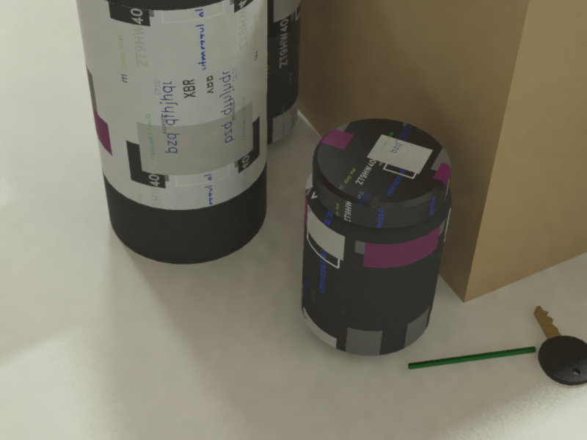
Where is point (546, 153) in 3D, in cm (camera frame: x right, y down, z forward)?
(11.7, -3.1, 44.7)

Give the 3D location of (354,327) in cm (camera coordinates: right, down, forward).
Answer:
(2.8, 5.0, 45.2)

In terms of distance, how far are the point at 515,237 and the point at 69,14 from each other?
37.2cm

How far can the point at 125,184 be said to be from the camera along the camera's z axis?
0.485 m

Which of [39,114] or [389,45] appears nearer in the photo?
[389,45]

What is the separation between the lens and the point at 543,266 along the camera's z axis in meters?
0.514

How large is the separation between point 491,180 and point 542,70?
0.057m

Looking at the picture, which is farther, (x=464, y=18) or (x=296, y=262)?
(x=296, y=262)

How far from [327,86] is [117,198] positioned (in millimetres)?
143

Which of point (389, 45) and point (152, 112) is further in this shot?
point (389, 45)

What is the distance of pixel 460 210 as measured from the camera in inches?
18.56

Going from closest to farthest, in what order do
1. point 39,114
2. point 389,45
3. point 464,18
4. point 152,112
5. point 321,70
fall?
point 464,18 → point 152,112 → point 389,45 → point 321,70 → point 39,114

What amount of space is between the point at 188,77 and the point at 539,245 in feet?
0.659

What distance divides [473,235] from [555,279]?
0.071 meters

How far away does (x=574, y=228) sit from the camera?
503mm

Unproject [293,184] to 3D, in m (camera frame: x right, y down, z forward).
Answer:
(0.000, -0.021, 0.561)

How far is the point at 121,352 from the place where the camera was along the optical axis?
47.1 centimetres

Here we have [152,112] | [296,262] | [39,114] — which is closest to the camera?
[152,112]

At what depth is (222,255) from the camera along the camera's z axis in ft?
1.696

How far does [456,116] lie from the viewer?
0.448 metres

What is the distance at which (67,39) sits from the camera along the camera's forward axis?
0.663 m

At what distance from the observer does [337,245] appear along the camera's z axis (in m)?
0.421

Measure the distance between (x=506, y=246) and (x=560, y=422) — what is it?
89mm
